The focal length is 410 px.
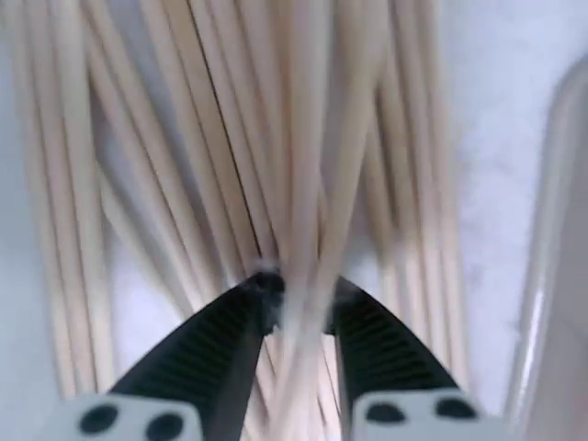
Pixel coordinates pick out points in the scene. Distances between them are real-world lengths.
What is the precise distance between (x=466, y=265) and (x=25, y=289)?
0.142 metres

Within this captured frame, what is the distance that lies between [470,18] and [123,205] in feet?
0.366

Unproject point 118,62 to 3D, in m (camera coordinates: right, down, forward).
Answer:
(-0.049, -0.042, 0.110)

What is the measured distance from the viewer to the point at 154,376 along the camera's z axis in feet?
0.289

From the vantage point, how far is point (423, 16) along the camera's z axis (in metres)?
0.107

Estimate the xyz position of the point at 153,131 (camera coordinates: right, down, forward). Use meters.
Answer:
(-0.042, -0.025, 0.117)

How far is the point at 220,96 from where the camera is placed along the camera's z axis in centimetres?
11.3

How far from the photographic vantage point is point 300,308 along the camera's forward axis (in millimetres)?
129

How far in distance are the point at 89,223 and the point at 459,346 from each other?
0.420 ft

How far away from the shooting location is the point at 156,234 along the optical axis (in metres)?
0.129

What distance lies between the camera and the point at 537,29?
0.369 ft

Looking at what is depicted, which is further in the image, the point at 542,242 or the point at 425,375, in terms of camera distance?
the point at 542,242

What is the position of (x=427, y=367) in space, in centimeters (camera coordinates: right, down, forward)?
(2.7, 3.2, 9.0)

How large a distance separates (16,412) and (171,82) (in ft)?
0.425

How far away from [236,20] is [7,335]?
0.402 feet

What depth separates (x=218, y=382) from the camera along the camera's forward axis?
0.287 feet

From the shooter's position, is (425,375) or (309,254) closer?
(425,375)

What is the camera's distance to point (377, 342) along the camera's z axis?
3.94 inches

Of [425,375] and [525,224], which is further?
[525,224]

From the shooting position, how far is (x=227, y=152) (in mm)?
119

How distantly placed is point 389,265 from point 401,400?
59 millimetres
